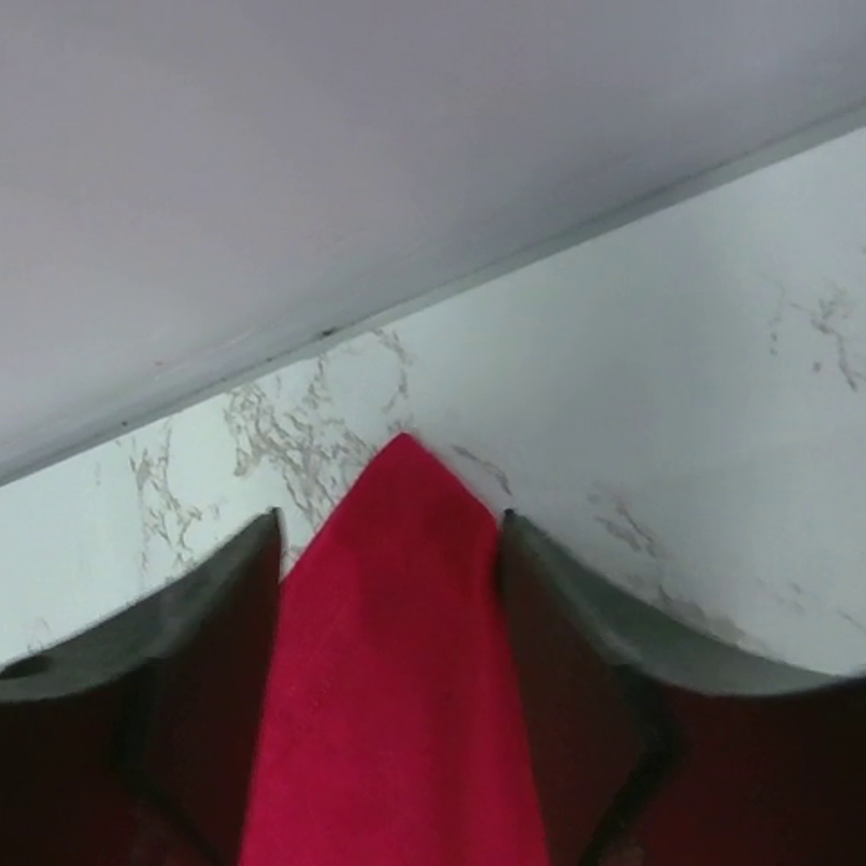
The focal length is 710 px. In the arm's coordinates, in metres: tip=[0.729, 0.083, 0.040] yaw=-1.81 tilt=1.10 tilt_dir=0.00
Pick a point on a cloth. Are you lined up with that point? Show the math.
Cloth: at (392, 744)
Where the gripper would land if lowered straight down: (416, 535)
Error right in the image ≈ -0.008 m
Error up in the image ≈ -0.047 m
Image right, in the arm's axes = (cos(yaw), sin(yaw)) = (cos(-1.81), sin(-1.81)) = (-0.237, -0.972)
Image up, in the arm's axes = (-sin(yaw), cos(yaw)) = (0.972, -0.237)
Move = error right * image right + error up * image up = -0.008 * (-0.237, -0.972) + (-0.047) * (0.972, -0.237) = (-0.044, 0.019) m
New position = tip + move = (0.729, 0.083) + (-0.044, 0.019) = (0.685, 0.102) m
Length of the move = sqrt((-0.044)^2 + 0.019^2) = 0.048 m
Lined up (within 0.02 m)? 0.048 >= 0.02, so no
